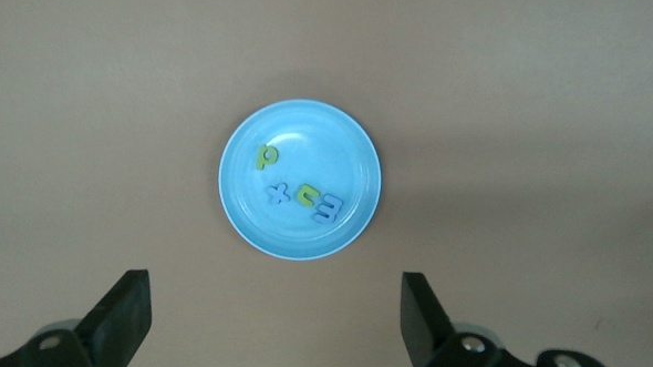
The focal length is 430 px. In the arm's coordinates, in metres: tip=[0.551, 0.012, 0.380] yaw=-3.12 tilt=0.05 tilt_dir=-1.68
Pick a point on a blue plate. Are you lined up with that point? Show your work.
Blue plate: at (300, 165)
Going straight down, the gripper lands at: (293, 172)
Offset right in the image ≈ 0.009 m
Offset up in the image ≈ 0.008 m
Image right, in the arm's axes = (cos(yaw), sin(yaw)) = (cos(-3.12), sin(-3.12)) = (-1.000, -0.022)
Image up, in the arm's axes = (-sin(yaw), cos(yaw)) = (0.022, -1.000)
Move = offset right × image right + offset up × image up = 0.009 × (-1.000, -0.022) + 0.008 × (0.022, -1.000) = (-0.009, -0.008) m
New position = tip + move = (0.551, 0.012) + (-0.009, -0.008) = (0.542, 0.004) m
Length of the move = √((-0.009)² + (-0.008)²) = 0.012 m
Lined up (within 0.02 m)? 0.012 < 0.02, so yes
